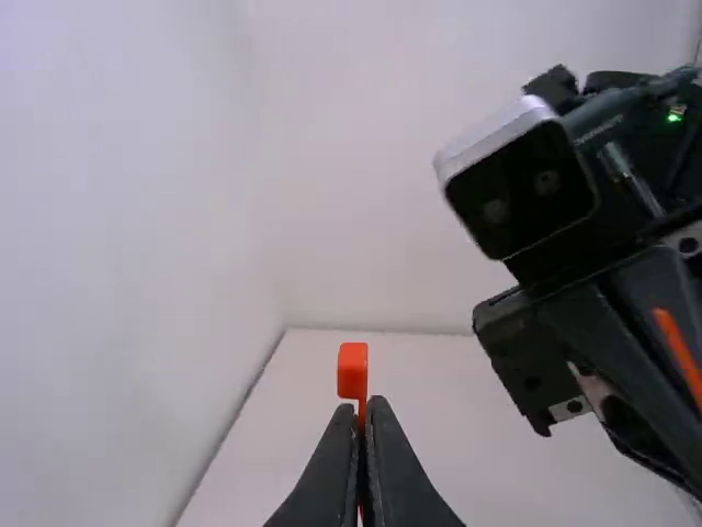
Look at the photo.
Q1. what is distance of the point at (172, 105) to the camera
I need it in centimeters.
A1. approx. 58.9 centimeters

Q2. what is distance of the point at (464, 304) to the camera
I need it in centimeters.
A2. approx. 95.4 centimeters

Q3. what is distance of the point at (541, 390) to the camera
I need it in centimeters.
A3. approx. 17.3 centimeters

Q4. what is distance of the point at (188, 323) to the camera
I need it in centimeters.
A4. approx. 62.5 centimeters

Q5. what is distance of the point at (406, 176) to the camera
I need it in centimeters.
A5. approx. 86.4 centimeters

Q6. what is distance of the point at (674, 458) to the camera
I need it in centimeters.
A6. approx. 12.5 centimeters

